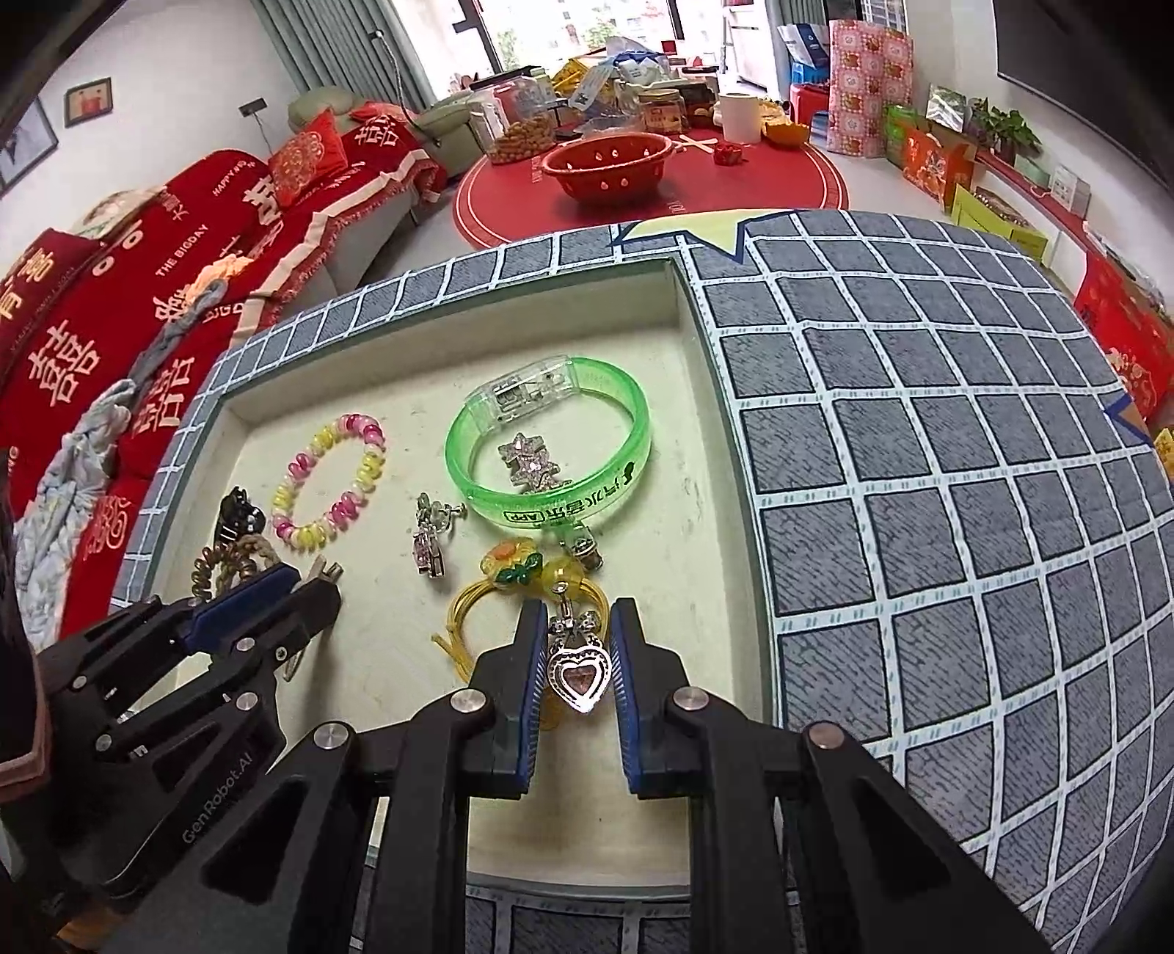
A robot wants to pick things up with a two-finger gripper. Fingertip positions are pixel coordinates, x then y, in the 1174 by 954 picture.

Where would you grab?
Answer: [[292, 459], [382, 511]]

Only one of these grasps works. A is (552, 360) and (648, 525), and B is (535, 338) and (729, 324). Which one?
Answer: A

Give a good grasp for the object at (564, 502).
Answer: [[498, 619], [544, 487]]

